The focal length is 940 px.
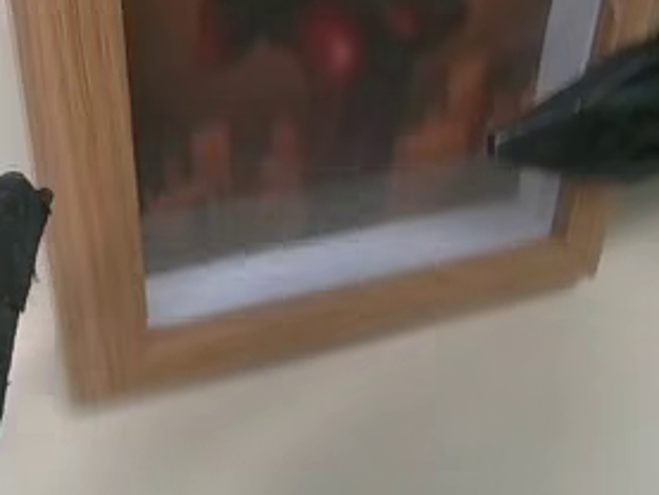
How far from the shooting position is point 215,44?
0.540ft

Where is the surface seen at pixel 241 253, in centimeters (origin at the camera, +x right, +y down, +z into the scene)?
(-1.9, 0.1, 19.9)

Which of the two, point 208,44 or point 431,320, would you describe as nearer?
point 208,44

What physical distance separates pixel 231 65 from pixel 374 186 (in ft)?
0.15

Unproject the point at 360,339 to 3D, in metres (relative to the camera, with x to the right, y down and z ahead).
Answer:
(0.007, 0.021, 0.222)

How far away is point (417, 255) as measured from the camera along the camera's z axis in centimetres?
20.9

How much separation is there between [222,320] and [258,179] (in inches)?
1.20

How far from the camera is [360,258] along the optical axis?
0.679ft

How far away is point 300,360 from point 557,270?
0.209 feet

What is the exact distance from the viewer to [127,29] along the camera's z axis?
154 mm

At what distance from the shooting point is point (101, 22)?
0.15 meters

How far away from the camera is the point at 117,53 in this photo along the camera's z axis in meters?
0.15

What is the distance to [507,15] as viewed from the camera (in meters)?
0.18

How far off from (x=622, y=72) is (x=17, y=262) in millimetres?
128

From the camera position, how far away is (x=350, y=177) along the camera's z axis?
0.20 m

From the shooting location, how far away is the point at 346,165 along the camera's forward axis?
19.5 cm

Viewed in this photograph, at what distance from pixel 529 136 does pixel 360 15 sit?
42mm

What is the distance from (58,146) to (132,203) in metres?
0.02

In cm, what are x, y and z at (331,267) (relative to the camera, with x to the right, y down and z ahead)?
(0.0, 0.4, 20.5)
